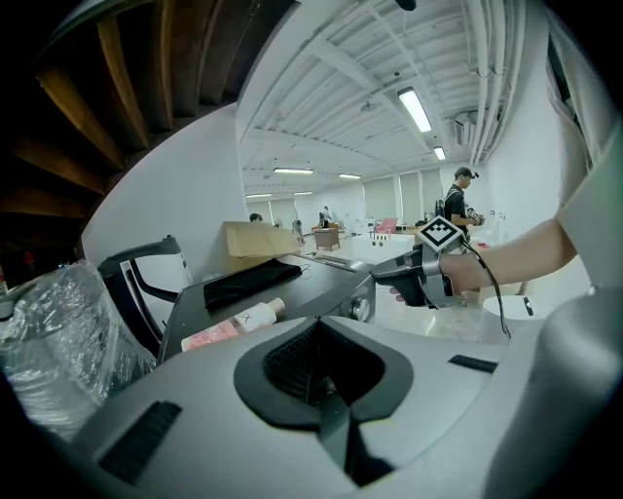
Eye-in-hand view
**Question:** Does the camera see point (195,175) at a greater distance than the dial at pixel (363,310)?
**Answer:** Yes.

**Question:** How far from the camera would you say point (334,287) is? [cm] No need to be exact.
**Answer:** About 41 centimeters.

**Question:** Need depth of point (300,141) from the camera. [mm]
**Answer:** About 2430 millimeters.

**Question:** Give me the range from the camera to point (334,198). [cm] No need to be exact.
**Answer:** About 564 centimeters.

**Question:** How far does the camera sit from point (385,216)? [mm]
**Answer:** About 5279 millimeters.

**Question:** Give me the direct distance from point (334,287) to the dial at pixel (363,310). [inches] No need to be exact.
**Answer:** About 4 inches.

